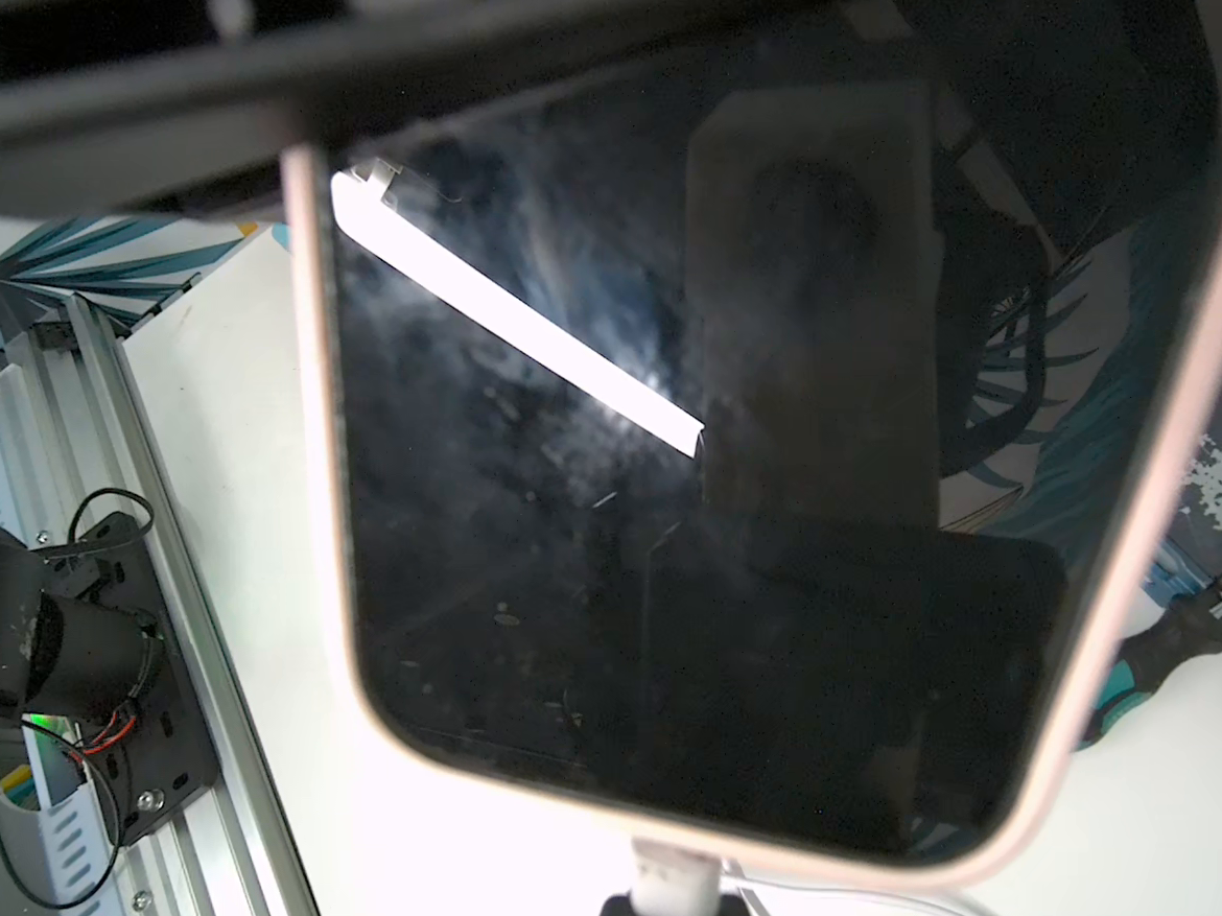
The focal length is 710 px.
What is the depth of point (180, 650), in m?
0.447
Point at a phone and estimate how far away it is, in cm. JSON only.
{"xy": [774, 323], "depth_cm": 6.1}
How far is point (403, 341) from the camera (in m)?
0.066
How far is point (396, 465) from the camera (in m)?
0.069
